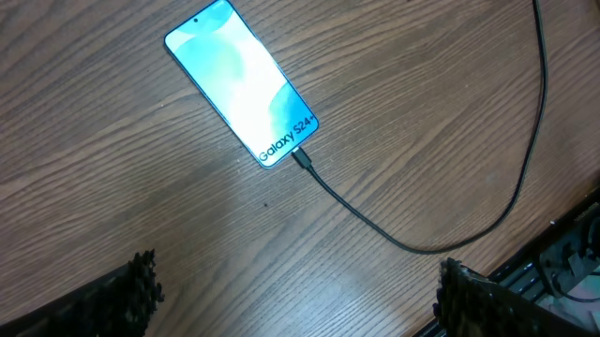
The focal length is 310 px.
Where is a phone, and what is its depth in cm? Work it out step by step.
Location: (216, 47)
Edge pixels: (213, 105), (272, 59)
Apparent size = sqrt((272 - 213)^2 + (105 - 59)^2) = 75 px
Real size: about 7.4 cm
Distance from the camera = focal length * real size / apparent size = 310 * 7.4 / 75 = 30.6 cm
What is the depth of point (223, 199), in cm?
30.5
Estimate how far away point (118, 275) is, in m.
0.078
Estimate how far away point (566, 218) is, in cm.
41.2
